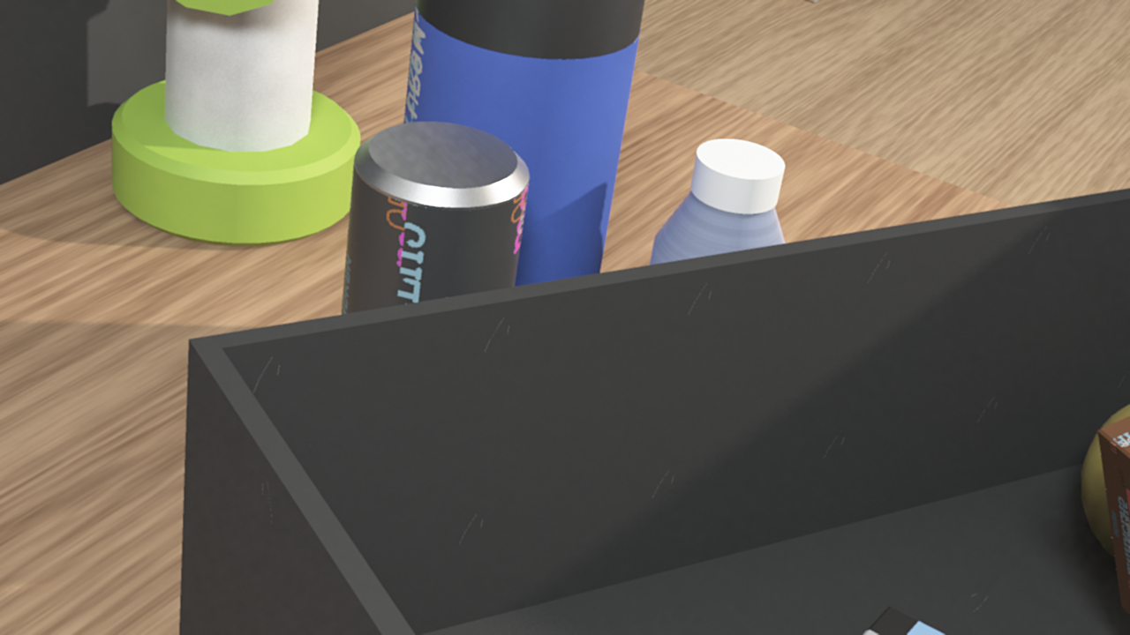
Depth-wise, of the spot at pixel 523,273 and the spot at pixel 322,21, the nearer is the spot at pixel 523,273.
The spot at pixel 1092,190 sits 116.6in from the camera.
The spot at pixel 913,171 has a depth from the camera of 35.6in.
